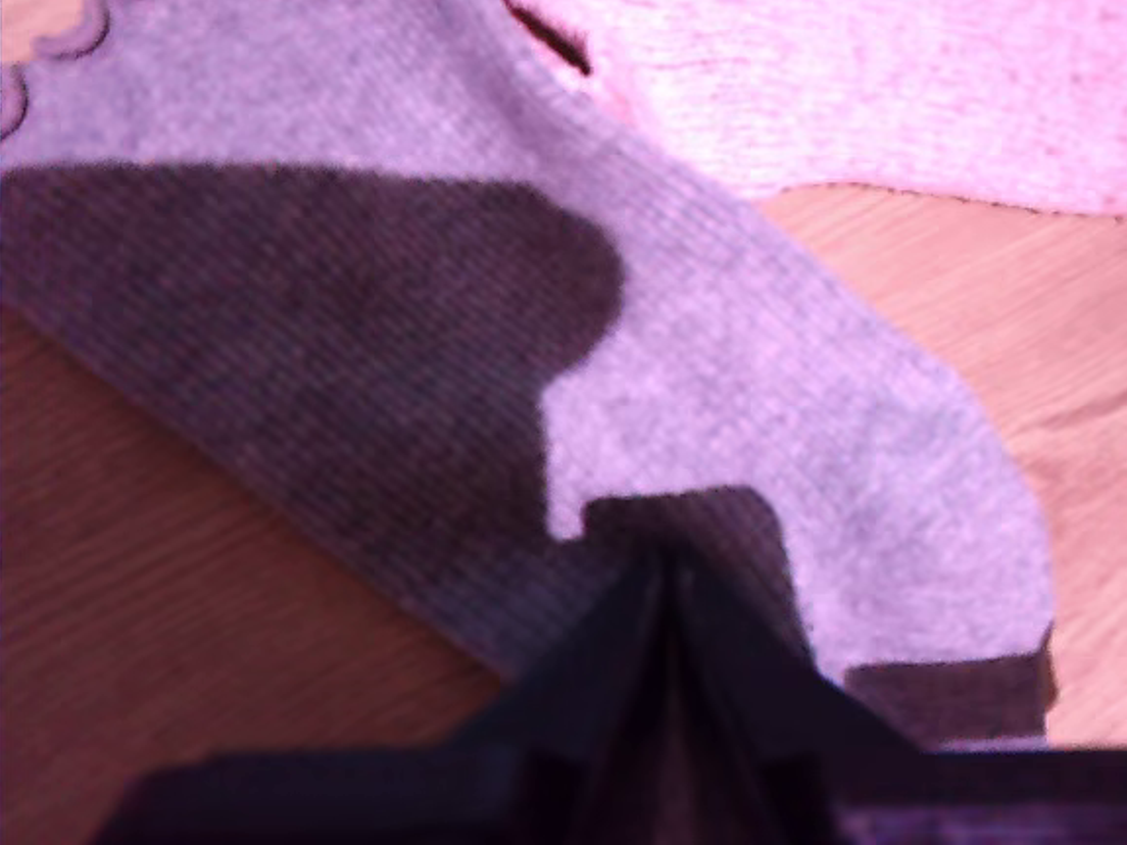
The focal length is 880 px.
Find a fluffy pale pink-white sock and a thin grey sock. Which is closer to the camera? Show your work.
Fluffy pale pink-white sock: at (941, 44), depth ≈ 15.8 cm
Thin grey sock: at (783, 334), depth ≈ 13.8 cm
Comparison: 13.8 < 15.8
Closer: thin grey sock
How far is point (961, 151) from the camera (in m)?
0.16
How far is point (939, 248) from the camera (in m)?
0.16
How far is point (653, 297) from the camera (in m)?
0.14
